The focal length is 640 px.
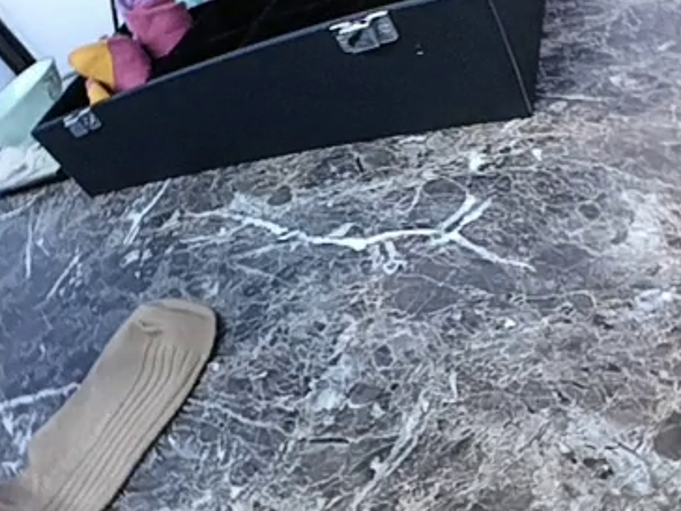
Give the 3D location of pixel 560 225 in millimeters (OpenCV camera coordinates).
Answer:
(92, -14, 258)

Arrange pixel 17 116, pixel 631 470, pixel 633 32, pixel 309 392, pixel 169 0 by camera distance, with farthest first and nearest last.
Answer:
1. pixel 17 116
2. pixel 169 0
3. pixel 633 32
4. pixel 309 392
5. pixel 631 470

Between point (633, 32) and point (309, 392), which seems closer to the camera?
point (309, 392)

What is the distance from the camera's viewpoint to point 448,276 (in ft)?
0.88

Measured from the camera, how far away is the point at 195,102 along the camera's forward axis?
37.4cm

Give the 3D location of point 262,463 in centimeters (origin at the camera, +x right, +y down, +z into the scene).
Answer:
(-3.0, 8.2, 24.3)

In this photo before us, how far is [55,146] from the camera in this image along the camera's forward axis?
44.6cm

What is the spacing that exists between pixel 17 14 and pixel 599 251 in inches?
34.66

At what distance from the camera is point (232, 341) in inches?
11.79

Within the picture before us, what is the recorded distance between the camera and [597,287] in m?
0.23

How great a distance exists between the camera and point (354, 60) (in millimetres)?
317

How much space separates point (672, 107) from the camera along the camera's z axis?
27.3 centimetres

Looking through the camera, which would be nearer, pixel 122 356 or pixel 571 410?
pixel 571 410

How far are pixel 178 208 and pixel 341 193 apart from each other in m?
0.13

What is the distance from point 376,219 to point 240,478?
0.14 meters

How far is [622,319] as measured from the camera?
21.6 centimetres

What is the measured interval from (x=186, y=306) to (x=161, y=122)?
134 mm

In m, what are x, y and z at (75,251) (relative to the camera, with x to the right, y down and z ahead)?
(-0.193, -0.005, 0.443)

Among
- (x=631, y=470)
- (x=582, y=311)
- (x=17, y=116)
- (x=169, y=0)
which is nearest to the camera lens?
(x=631, y=470)

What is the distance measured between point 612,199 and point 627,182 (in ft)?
0.04

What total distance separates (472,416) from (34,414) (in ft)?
0.84

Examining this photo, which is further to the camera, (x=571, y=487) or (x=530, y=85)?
(x=530, y=85)

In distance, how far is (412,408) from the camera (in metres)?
0.23
